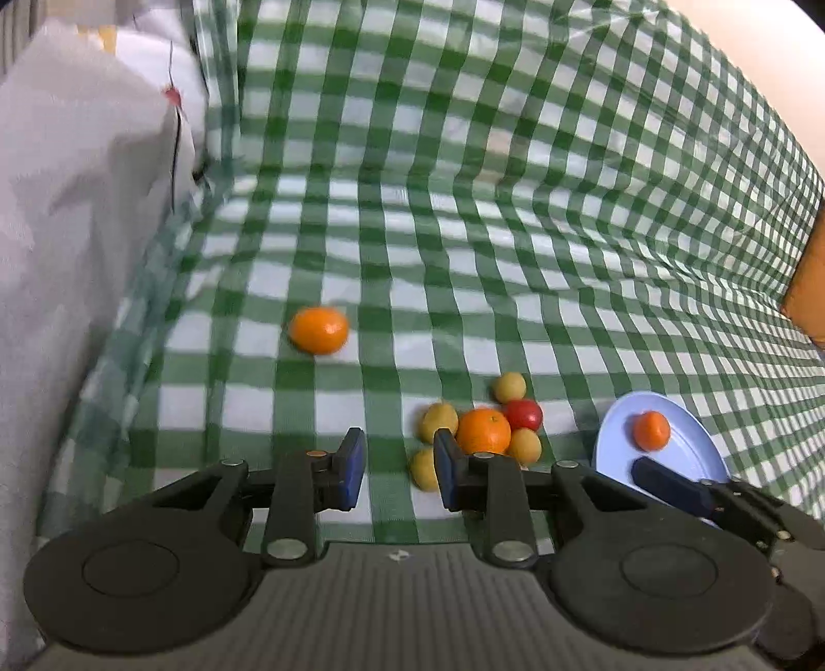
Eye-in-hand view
If the arm picks up objects in order from the right of the image to the left, which does it grab first, the small yellow fruit at 511,387 or the orange at 316,329?
(A) the small yellow fruit
(B) the orange
A
Between the small yellow fruit at 511,387 and the orange at 316,329, which has the smaller pixel column number, counting from the image's left edge: the orange at 316,329 or the small yellow fruit at 511,387?
(A) the small yellow fruit
(B) the orange
B
